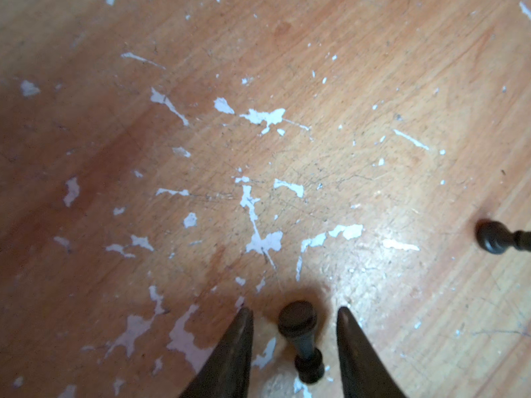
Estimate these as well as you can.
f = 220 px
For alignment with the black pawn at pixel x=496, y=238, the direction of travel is right.
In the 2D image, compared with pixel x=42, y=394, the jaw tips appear higher.
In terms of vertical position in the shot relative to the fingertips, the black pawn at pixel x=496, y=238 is further up.
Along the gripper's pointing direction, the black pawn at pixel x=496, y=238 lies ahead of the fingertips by 1.1 inches.
